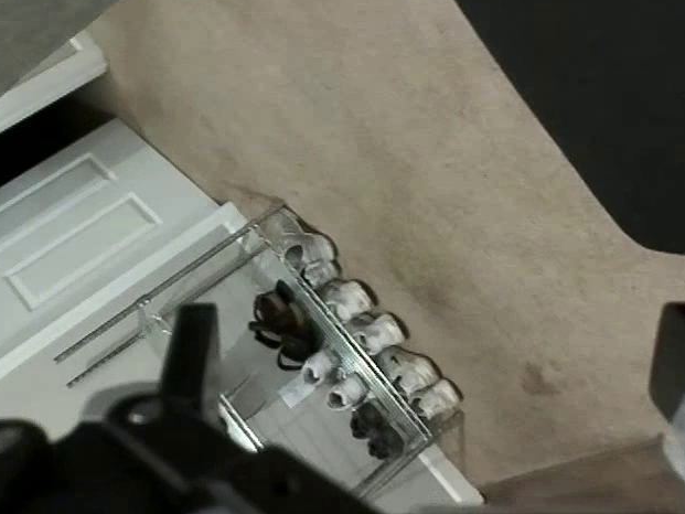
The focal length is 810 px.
Camera distance of the spot at pixel (317, 356)? A rough figure will do. Answer: 2.5 meters
The spot at pixel (374, 323) is how far from the camera? A rough figure will do. Answer: 2.3 meters
Depth estimate for the spot at pixel (196, 64), please. A rough figure will do. Answer: 2.4 meters
From where the camera is, is the spot at pixel (428, 73) the more distant one compared to the spot at pixel (345, 362)? Answer yes or no. Answer: No
Give the depth of the spot at pixel (281, 126) relative to the camera. A rough figure will do. Answer: 2.2 meters
How far back from the lens is the spot at pixel (86, 238)? A rough figure will do. Answer: 3.1 meters
